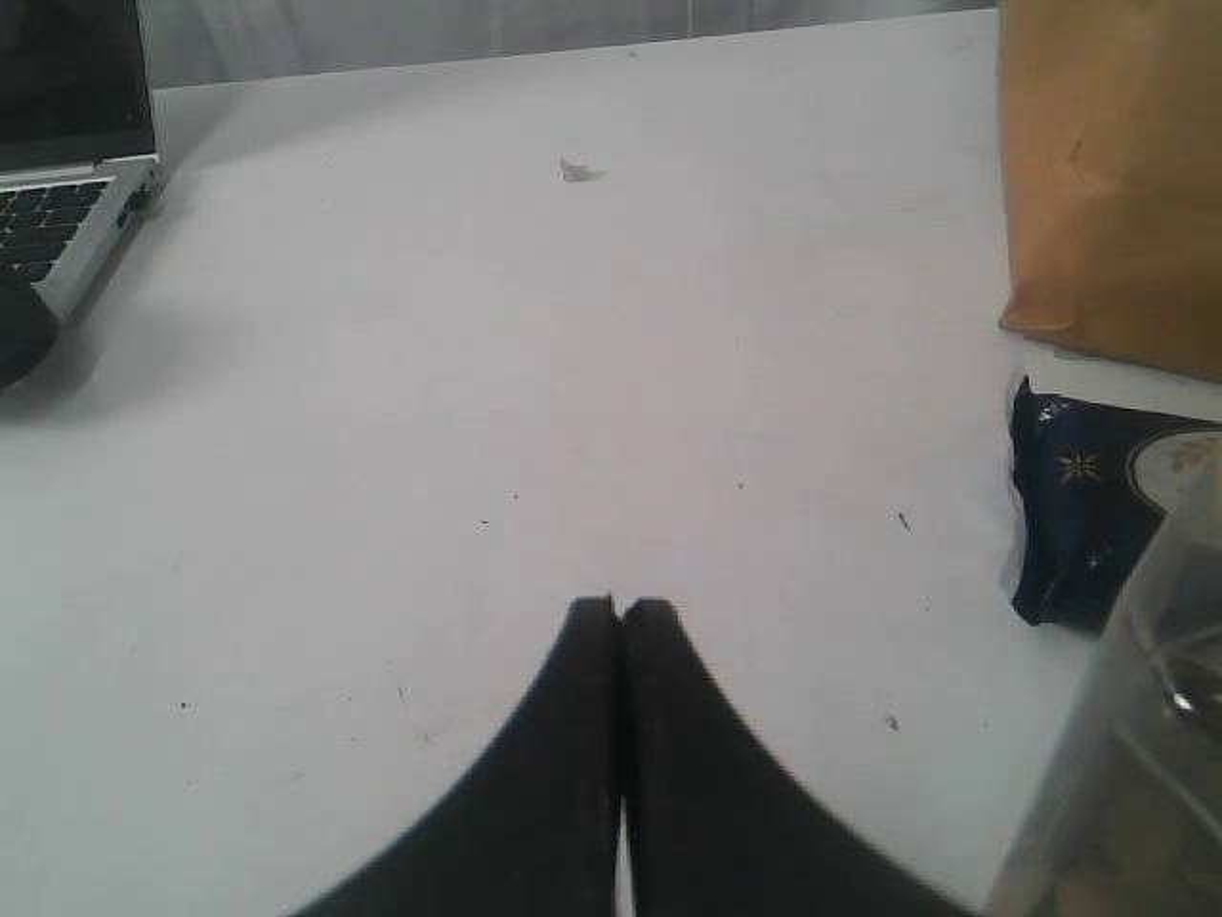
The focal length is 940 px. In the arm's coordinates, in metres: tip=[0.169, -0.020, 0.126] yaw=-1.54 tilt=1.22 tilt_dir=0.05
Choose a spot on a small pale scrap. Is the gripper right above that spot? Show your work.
Small pale scrap: pixel (577, 170)
Where the gripper would land: below the picture
Gap right in the picture ≈ -0.027 m
Gap up in the picture ≈ 0.422 m
Picture right, in the arm's axes = (cos(yaw), sin(yaw)) = (cos(-1.54), sin(-1.54)) = (0.031, -1.000)
Picture up, in the arm's axes = (-sin(yaw), cos(yaw)) = (1.000, 0.031)
Move = gap right × picture right + gap up × picture up = -0.027 × (0.031, -1.000) + 0.422 × (1.000, 0.031) = (0.421, 0.040) m
Target = tip + move = (0.169, -0.020) + (0.421, 0.040) = (0.590, 0.020) m
Distance to move = √(0.421² + 0.040²) = 0.423 m
Lined up (within 0.02 m)? 0.423 ≥ 0.02, so no
